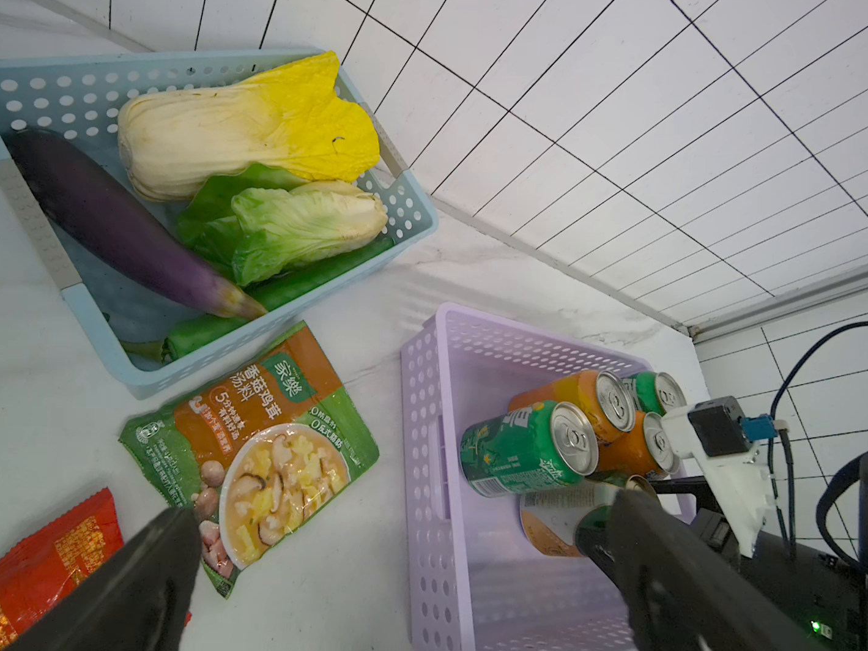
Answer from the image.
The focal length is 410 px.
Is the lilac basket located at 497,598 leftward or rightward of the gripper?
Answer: right
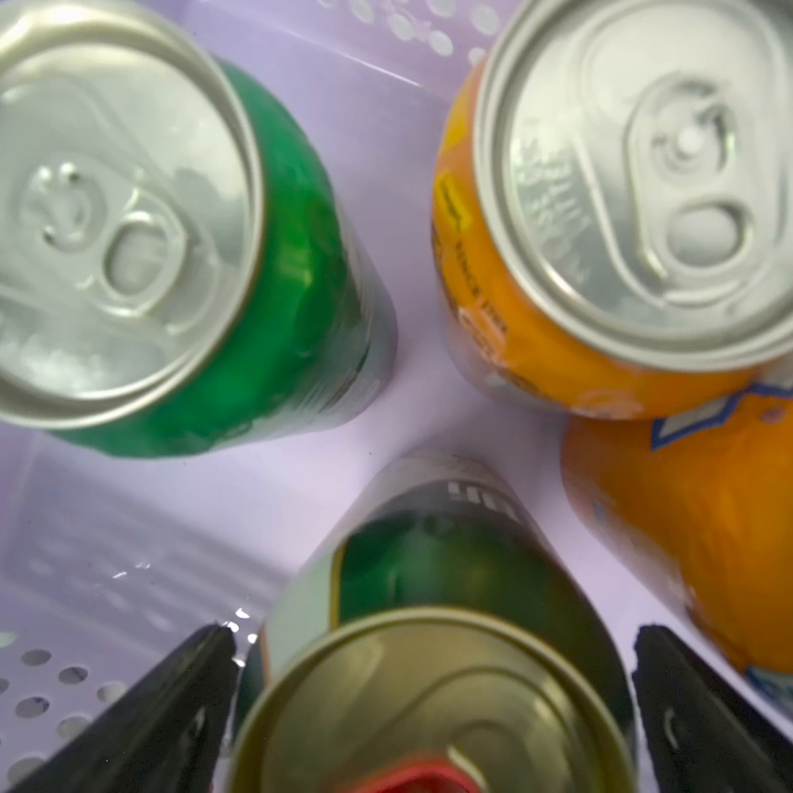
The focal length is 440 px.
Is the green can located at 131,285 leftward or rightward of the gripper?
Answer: left
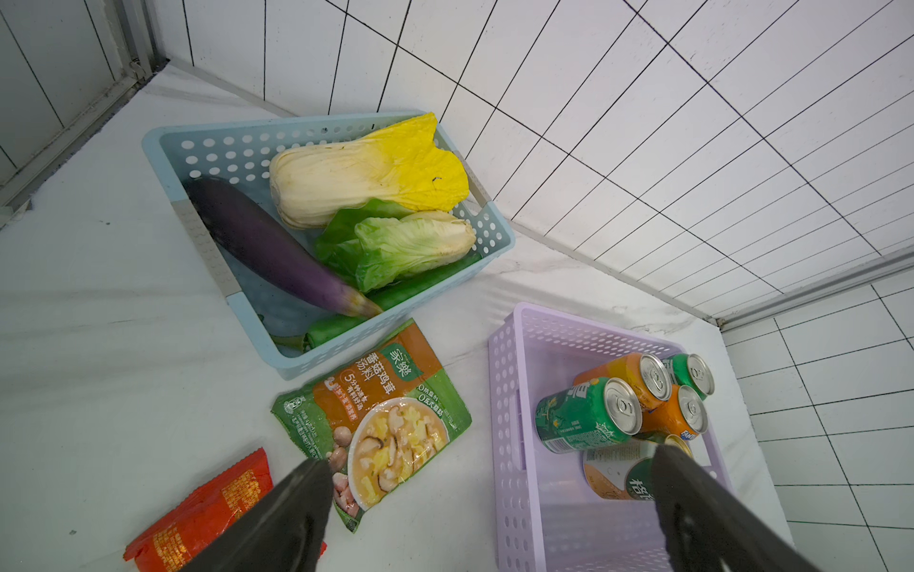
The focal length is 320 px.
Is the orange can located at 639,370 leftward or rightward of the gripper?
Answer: right
